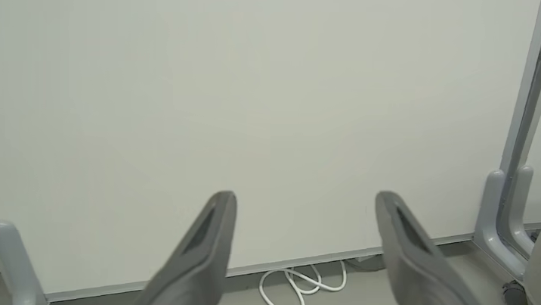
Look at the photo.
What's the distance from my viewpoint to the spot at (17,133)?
0.605 meters.
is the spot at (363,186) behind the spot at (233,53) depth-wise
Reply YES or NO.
YES.
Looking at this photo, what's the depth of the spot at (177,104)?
0.617 meters.
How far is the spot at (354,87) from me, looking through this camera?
0.642 meters.
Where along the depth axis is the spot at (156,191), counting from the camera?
0.669 meters.
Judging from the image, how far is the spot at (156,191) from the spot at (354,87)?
0.390 meters.
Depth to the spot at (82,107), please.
0.602 meters.
